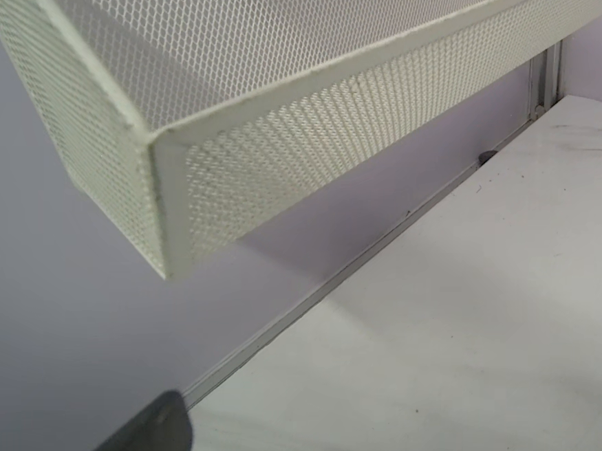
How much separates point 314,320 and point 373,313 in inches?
1.48

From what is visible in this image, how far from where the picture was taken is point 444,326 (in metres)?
0.283

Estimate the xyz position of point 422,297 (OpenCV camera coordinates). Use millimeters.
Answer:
(81, 44, 306)

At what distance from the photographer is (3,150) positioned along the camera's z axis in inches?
9.85

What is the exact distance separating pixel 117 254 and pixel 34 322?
0.146 feet

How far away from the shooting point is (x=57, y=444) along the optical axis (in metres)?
0.315

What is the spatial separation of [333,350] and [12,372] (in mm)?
158

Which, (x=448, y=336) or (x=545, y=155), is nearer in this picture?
(x=448, y=336)

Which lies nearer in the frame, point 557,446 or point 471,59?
point 471,59

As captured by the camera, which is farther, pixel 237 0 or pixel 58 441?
pixel 58 441

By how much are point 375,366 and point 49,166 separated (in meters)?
0.191

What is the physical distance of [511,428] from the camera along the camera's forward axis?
0.742 feet

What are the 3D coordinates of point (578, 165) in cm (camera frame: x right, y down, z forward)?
(24.5, -4.7, 36.6)

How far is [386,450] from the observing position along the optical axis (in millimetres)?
240

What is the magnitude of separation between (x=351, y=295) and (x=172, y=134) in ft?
0.773

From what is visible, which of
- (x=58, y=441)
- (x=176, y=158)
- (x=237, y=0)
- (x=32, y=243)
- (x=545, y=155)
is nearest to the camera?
(x=176, y=158)

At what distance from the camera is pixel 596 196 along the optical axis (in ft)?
1.082

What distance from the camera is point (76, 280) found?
11.37 inches

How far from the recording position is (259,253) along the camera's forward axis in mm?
352

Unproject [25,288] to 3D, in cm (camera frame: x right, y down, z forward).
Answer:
(-12.7, 2.5, 27.8)

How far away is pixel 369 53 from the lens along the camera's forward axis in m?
0.126

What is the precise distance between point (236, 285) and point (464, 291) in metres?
0.155

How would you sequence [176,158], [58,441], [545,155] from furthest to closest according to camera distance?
[545,155] → [58,441] → [176,158]
